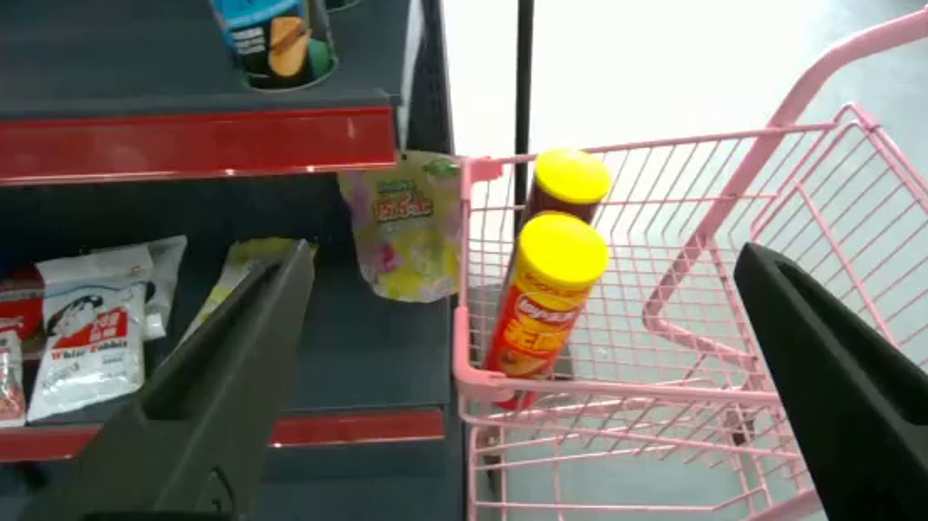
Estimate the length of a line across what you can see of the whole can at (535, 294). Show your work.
Physical size: about 5.8 cm
Endpoints: (509, 287), (583, 307)
Size in the image = sqrt((583 - 509)^2 + (307 - 287)^2) = 77 px
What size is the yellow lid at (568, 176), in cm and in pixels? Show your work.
Physical size: about 6.3 cm
Endpoints: (535, 176), (609, 176)
Size in the image = 609 - 535 = 74 px
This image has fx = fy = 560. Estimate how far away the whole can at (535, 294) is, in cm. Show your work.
Distance from the camera = focal length * physical size / size in the image = 560 * 5.8 / 77 = 42.2 cm
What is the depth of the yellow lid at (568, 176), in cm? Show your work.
Distance from the camera = focal length * physical size / size in the image = 560 * 6.3 / 74 = 47.7 cm
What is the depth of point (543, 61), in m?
2.241
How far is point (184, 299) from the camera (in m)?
0.767
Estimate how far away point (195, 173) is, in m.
0.356
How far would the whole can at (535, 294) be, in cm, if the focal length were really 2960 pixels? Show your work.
Distance from the camera = focal length * physical size / size in the image = 2960 * 5.8 / 77 = 223.0 cm
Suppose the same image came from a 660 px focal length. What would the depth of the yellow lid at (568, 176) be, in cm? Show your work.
Distance from the camera = focal length * physical size / size in the image = 660 * 6.3 / 74 = 56.2 cm
